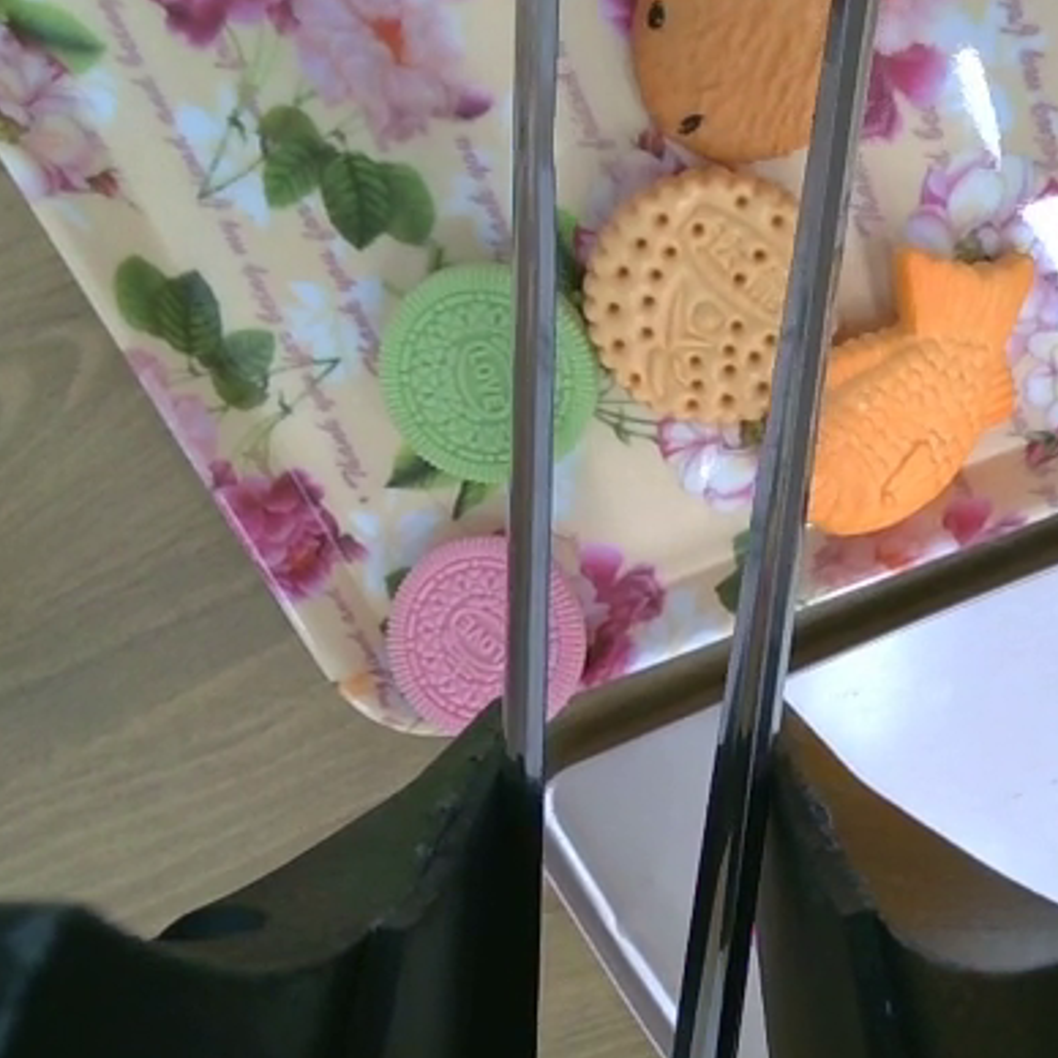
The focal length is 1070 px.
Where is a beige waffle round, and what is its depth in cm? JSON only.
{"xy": [691, 260], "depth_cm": 19.6}
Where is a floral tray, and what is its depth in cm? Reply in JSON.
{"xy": [249, 129], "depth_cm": 20.3}
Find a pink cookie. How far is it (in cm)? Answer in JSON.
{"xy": [451, 612], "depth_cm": 23.0}
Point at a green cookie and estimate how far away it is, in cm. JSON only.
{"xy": [451, 334], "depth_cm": 20.9}
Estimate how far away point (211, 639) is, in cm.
25.5
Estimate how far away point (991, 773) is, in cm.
25.2
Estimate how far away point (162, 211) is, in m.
0.21
